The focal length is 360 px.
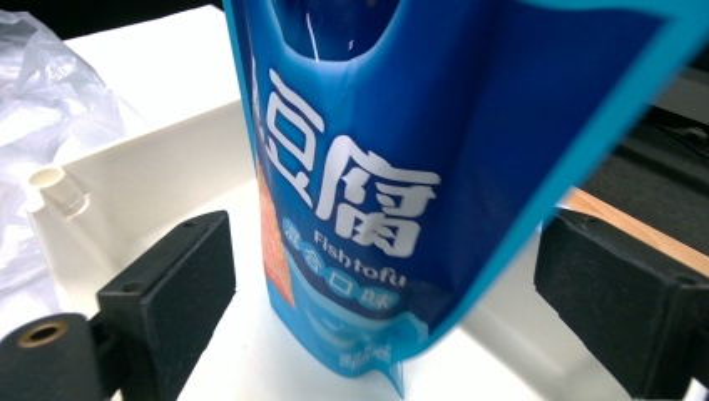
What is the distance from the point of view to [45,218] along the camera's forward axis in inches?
7.48

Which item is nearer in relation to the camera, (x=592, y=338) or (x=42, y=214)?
(x=592, y=338)

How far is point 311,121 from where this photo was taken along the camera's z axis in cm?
8.1

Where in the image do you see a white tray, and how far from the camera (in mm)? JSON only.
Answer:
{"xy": [126, 167], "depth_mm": 233}

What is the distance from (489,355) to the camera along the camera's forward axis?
22.7 cm

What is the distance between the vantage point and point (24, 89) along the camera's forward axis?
27.6cm

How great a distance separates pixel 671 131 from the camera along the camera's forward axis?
1512 millimetres

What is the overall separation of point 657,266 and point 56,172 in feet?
0.868

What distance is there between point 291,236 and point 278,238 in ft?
0.068

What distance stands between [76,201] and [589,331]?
0.833 ft

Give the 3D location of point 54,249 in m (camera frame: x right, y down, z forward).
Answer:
(-0.166, 0.027, 0.201)

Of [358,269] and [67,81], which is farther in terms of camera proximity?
[67,81]

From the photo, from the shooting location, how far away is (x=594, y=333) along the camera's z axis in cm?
7.6

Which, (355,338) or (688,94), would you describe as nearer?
(355,338)

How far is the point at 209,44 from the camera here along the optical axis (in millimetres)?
503

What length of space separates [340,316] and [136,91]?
398mm

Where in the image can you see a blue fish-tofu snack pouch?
(402, 167)

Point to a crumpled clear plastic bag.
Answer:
(32, 82)

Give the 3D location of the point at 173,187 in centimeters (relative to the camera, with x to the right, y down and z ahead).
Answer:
(-13.1, -1.0, 26.4)

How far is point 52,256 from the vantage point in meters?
0.202
